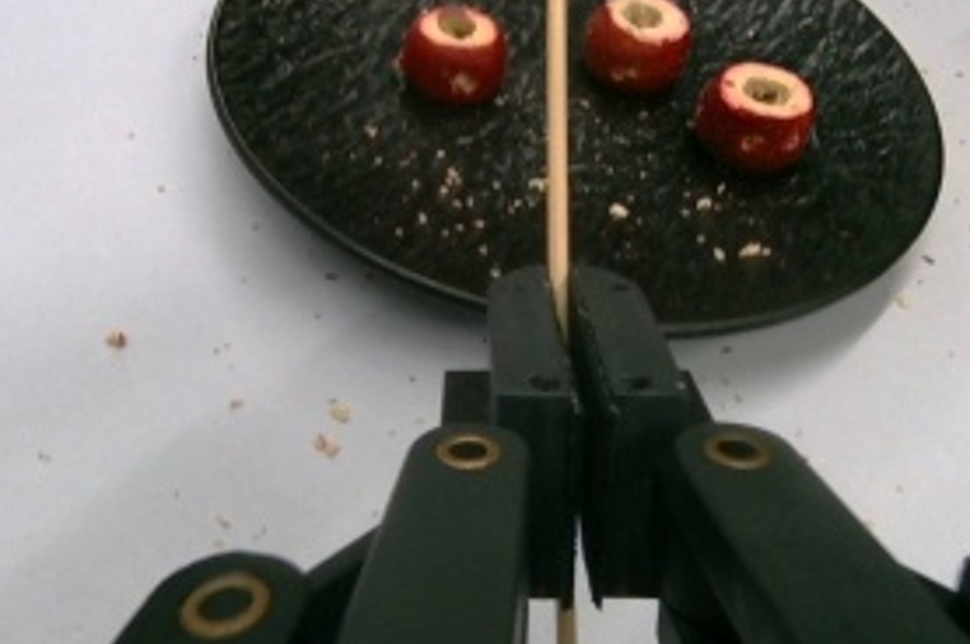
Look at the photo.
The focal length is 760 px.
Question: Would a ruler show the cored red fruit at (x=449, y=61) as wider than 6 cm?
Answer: no

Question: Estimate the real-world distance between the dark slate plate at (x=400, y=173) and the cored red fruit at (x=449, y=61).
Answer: About 3.8 cm apart.

